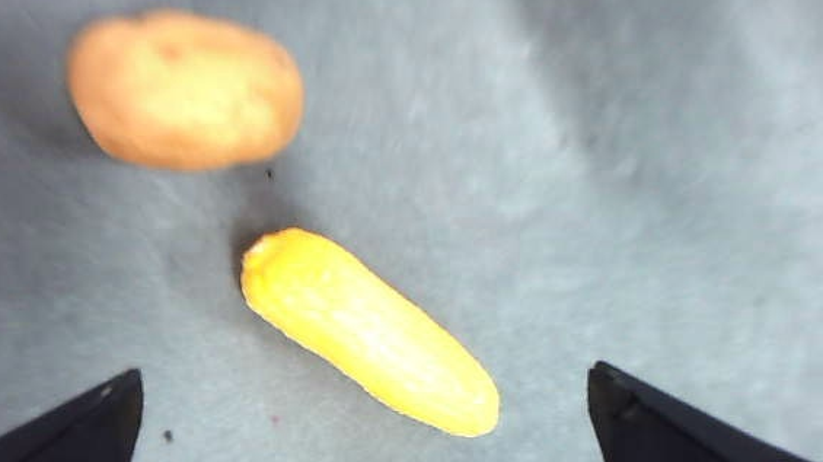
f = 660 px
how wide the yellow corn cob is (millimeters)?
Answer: 39 millimetres
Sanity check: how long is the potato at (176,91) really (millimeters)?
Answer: 91 millimetres
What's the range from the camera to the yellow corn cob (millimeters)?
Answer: 255 millimetres
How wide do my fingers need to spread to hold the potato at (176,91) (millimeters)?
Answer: 61 millimetres
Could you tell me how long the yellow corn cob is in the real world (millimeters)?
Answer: 132 millimetres
